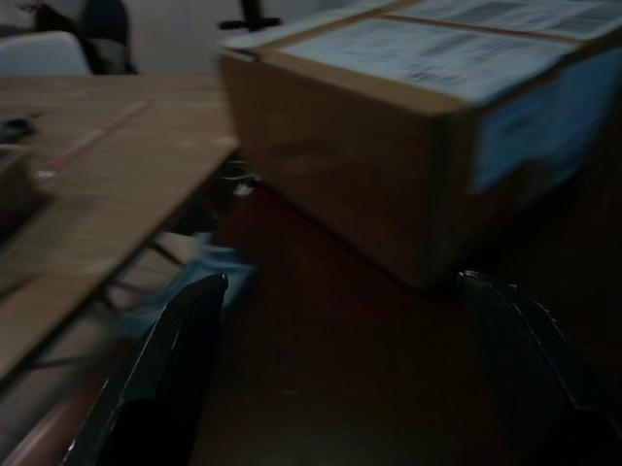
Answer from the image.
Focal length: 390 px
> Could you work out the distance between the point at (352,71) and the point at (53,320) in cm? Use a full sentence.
A straight line from the point at (352,71) to the point at (53,320) would be 24.5 centimetres long.
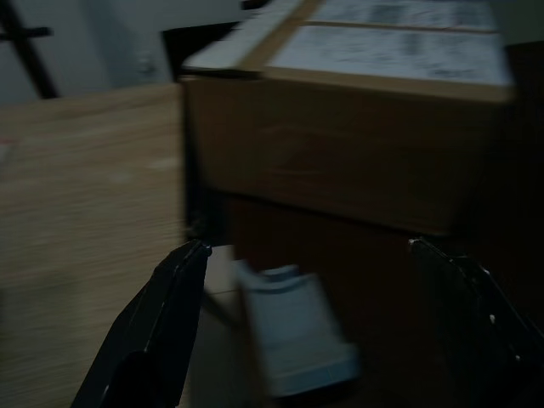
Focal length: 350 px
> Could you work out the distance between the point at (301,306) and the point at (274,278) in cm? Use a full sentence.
A straight line from the point at (301,306) to the point at (274,278) would be 2.9 centimetres long.
